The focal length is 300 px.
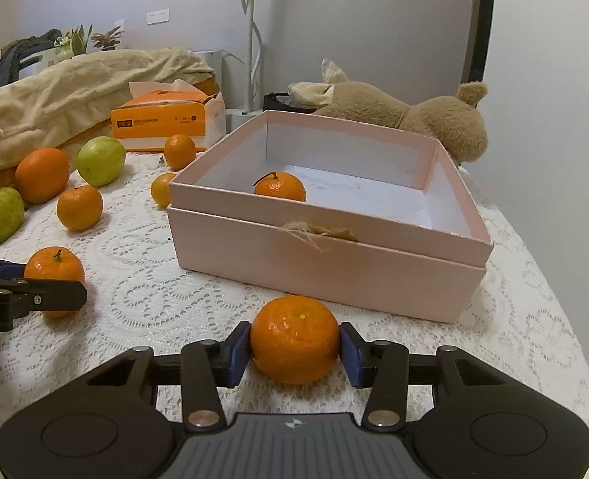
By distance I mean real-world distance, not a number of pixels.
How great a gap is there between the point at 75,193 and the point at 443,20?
6.438ft

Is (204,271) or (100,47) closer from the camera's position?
(204,271)

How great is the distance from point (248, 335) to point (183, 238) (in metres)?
0.097

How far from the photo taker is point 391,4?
4.250 feet

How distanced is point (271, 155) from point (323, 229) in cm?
21.6

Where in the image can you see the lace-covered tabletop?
(147,292)

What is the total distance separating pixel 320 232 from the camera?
16.2 centimetres

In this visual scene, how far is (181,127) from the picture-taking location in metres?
0.363

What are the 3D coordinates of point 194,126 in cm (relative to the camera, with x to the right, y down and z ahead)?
(-12.9, -14.8, 36.3)

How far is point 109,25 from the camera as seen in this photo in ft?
4.722

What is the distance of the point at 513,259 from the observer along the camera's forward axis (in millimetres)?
241

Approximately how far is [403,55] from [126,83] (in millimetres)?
1592

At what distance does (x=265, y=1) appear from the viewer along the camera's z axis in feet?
4.494

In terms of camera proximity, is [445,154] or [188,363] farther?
[445,154]

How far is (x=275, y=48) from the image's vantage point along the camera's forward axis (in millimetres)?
1546

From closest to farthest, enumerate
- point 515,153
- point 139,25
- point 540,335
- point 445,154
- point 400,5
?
point 540,335
point 445,154
point 515,153
point 400,5
point 139,25

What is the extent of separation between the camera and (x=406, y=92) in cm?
160.9

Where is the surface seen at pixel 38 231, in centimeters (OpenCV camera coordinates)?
(-26.4, -1.2, 23.3)
